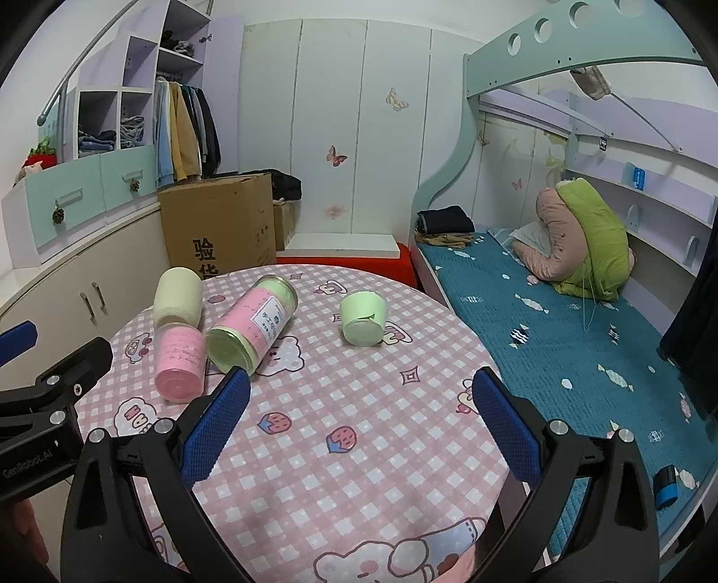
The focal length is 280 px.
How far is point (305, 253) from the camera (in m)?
1.470
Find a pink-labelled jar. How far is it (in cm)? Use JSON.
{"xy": [180, 357], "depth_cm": 23.2}
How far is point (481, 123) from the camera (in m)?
1.371
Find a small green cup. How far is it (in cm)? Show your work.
Pixel: (362, 310)
Opposite edges: (363, 291), (363, 346)
Size in the image = 346 − 291 = 55 px
True size ≈ 6.8 cm
Distance from the camera = focal length × true size / size in the image = 280 × 6.8 / 55 = 34.6 cm
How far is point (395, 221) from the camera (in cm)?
172.0
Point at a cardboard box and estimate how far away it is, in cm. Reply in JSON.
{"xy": [218, 225], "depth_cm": 97.9}
